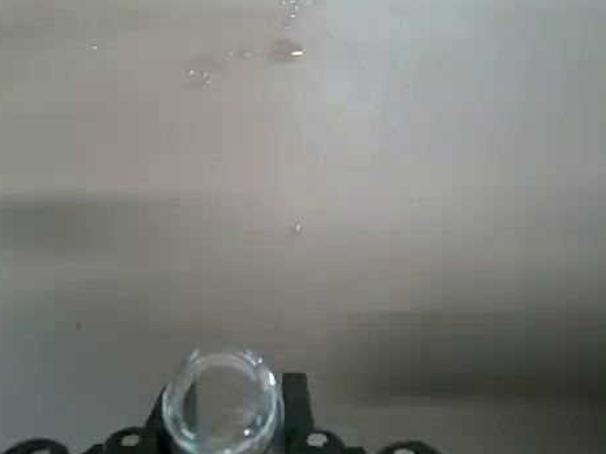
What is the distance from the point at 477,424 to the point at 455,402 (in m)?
0.014

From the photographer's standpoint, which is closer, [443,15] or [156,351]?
[156,351]

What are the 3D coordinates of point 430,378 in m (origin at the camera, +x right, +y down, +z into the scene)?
(0.063, 0.076, 0.255)

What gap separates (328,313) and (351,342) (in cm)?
1.9

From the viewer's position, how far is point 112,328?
0.837ft

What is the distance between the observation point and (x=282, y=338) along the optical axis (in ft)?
0.850

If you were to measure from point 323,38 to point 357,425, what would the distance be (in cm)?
24.7

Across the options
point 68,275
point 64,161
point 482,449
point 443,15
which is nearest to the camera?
point 482,449

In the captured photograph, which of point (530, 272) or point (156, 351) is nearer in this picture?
point (156, 351)

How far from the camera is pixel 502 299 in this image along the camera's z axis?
0.276 metres

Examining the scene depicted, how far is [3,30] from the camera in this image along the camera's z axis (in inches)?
13.21

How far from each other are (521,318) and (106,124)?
0.264 metres

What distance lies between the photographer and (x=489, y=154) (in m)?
0.314

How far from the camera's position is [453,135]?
31.9cm

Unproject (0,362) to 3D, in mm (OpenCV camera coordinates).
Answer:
(-153, 69, 244)

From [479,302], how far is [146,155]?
0.676ft

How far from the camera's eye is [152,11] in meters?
0.350

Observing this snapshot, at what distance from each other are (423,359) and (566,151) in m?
0.161

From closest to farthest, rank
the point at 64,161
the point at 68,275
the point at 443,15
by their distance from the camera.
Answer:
1. the point at 68,275
2. the point at 64,161
3. the point at 443,15

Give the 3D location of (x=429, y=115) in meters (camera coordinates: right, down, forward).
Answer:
(0.078, -0.070, 0.324)

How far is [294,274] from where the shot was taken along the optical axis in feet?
0.899

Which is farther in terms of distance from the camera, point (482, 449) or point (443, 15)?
point (443, 15)

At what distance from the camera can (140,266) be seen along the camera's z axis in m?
0.270
